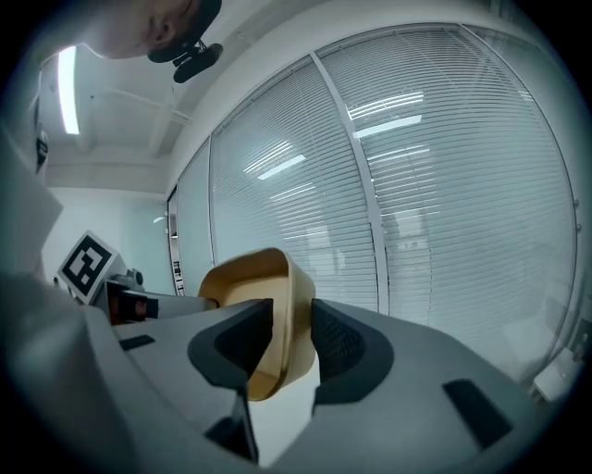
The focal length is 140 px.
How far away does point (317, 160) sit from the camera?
0.542m

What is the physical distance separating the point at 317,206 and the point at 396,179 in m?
0.304

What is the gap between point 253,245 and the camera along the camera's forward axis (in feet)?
2.457

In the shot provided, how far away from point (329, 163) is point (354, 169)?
10.6 cm

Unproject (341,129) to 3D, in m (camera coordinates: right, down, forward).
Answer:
(0.184, -0.433, 0.477)

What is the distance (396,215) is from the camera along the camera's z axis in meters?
0.398

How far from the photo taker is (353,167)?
1.538 ft

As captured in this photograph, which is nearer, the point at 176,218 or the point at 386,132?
the point at 386,132

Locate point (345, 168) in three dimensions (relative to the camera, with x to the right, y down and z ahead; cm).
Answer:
(18.5, -25.4, 48.6)

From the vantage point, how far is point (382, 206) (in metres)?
0.420

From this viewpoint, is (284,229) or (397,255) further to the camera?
(284,229)

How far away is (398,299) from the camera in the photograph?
0.395 m

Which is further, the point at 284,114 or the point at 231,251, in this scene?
the point at 231,251

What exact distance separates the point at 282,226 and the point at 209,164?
96.5cm

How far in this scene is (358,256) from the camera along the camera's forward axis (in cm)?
47.7

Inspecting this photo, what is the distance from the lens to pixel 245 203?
2.557 feet

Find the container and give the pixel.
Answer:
(251, 287)

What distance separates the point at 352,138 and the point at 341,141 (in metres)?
0.062
